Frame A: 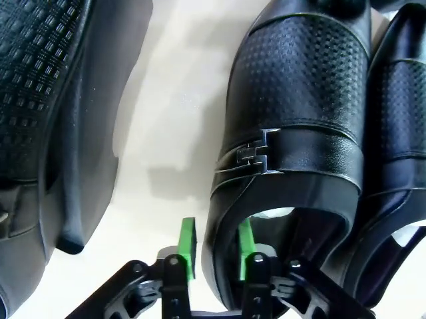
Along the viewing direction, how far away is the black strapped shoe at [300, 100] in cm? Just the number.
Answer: 11.3
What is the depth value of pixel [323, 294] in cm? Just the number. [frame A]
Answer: 8.0
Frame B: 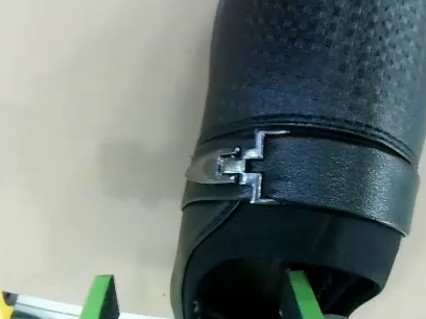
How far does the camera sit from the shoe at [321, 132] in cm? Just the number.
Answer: 11.4
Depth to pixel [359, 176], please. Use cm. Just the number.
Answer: 10.9
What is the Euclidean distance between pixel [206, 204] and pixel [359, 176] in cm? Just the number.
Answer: 5.3
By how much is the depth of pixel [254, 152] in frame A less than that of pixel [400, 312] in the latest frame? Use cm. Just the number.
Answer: 15.9
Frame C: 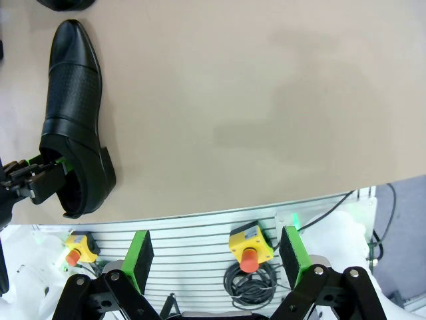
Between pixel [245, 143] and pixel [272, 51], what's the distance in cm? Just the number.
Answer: 12.2
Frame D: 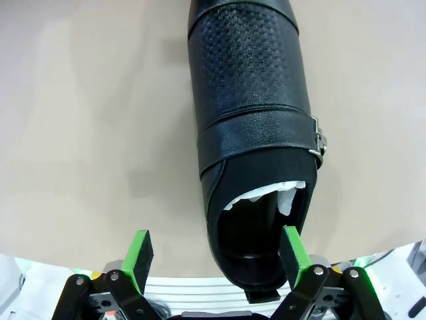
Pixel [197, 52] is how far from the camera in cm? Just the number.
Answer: 14.8
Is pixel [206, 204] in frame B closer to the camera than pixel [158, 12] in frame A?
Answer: yep
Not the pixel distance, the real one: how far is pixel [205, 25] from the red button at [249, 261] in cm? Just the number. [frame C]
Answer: 41.5
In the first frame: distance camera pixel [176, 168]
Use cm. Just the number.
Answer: 20.0
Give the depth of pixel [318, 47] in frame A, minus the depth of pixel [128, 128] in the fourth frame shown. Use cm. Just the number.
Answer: -8.6
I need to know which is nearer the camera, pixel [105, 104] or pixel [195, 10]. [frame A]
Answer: pixel [105, 104]
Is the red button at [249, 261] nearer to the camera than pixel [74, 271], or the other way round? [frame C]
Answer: red button at [249, 261]
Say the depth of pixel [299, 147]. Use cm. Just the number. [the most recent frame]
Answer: 12.8
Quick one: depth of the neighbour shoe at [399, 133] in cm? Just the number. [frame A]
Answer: 12.9
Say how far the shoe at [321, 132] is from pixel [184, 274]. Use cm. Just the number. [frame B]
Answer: 7.1
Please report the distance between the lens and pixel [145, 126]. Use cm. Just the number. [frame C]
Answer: 32.1
